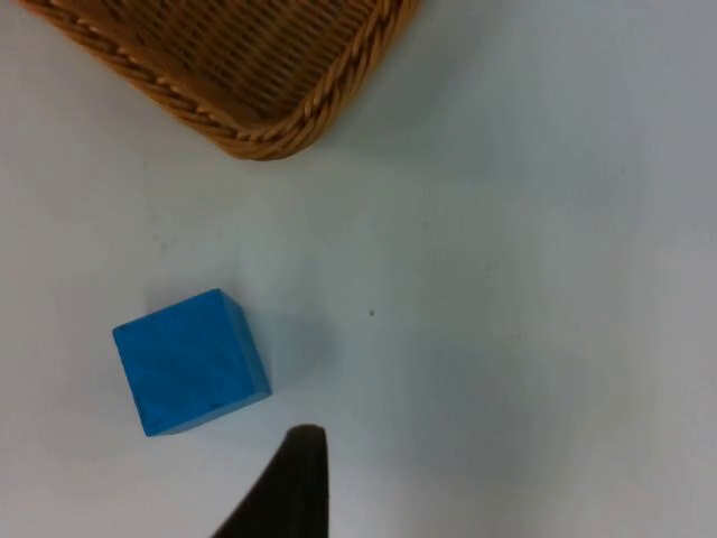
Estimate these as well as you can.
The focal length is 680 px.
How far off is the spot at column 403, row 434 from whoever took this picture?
33.4 cm
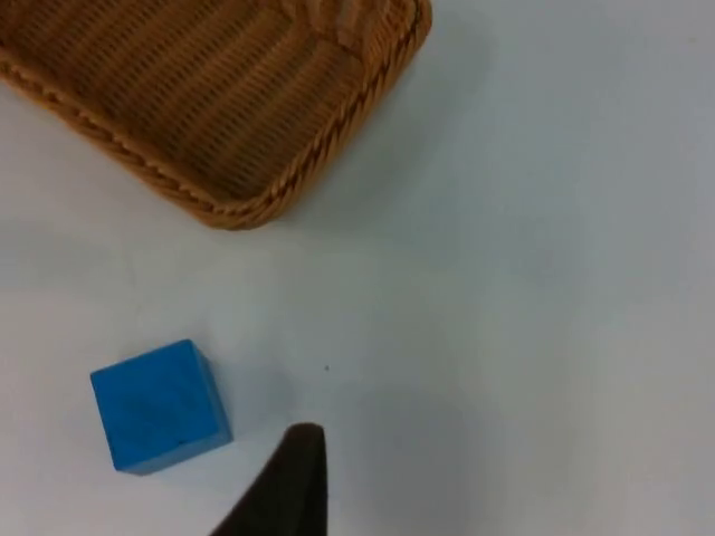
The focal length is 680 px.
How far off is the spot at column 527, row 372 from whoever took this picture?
38.6 cm
